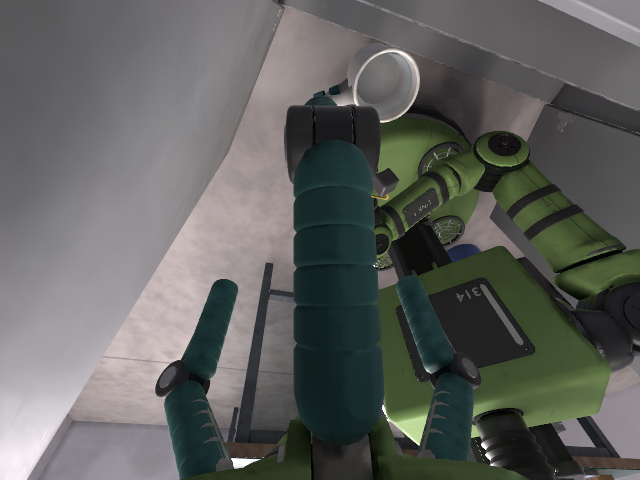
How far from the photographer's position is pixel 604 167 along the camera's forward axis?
0.664 metres

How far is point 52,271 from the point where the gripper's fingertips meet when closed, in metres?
0.134

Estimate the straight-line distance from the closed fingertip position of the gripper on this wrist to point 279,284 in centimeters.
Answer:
130.3

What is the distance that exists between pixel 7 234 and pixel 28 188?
18 mm

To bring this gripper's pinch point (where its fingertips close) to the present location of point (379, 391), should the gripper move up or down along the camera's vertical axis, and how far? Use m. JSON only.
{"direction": "down", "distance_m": 0.020}

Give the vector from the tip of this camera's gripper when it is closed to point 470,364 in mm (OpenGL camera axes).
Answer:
(63, -50, 20)

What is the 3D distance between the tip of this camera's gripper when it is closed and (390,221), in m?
0.340

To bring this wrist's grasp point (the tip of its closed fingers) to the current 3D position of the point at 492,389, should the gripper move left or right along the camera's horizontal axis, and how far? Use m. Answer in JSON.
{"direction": "right", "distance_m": 0.219}

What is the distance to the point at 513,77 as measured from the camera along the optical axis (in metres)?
0.784

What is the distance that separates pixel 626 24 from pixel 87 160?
29.9cm

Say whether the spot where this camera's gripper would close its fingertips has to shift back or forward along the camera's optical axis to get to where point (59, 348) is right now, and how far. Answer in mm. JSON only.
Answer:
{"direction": "forward", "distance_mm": 56}

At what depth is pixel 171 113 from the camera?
7.96 inches

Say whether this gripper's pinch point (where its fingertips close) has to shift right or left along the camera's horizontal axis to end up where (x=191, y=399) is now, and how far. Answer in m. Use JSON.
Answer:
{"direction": "left", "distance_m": 0.045}

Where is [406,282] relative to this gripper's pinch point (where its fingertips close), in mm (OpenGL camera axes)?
(47, -21, -11)

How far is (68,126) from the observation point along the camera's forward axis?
101 mm

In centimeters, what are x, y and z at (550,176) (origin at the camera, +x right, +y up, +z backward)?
(69.8, 19.2, -81.3)

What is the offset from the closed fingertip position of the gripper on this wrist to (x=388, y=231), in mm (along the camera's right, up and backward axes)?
(115, 16, -315)

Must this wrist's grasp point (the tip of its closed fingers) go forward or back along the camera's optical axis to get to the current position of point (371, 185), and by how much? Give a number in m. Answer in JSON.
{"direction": "back", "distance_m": 0.086}

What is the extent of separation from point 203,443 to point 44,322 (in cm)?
13.7

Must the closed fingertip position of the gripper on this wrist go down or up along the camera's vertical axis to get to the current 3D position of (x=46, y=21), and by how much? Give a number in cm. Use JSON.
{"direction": "up", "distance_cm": 6.2}
